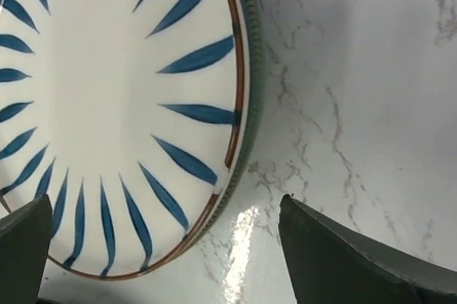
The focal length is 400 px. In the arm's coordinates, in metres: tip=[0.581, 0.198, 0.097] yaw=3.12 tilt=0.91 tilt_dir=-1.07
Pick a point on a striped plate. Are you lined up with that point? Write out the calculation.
Striped plate: at (166, 203)
Where the gripper would land if lowered straight down: (200, 195)
Gap right in the image ≈ -0.019 m
Gap up in the image ≈ -0.007 m
Image right, in the arm's axes = (cos(yaw), sin(yaw)) = (cos(3.12), sin(3.12)) = (-1.000, 0.022)
Image up, in the arm's axes = (-sin(yaw), cos(yaw)) = (-0.022, -1.000)
Move = gap right × image right + gap up × image up = -0.019 × (-1.000, 0.022) + (-0.007) × (-0.022, -1.000) = (0.019, 0.007) m
Target = tip + move = (0.581, 0.198) + (0.019, 0.007) = (0.600, 0.205) m
Distance to move = √(0.019² + 0.007²) = 0.02025 m
Lined up (within 0.02 m)? 0.02025 ≥ 0.02, so no
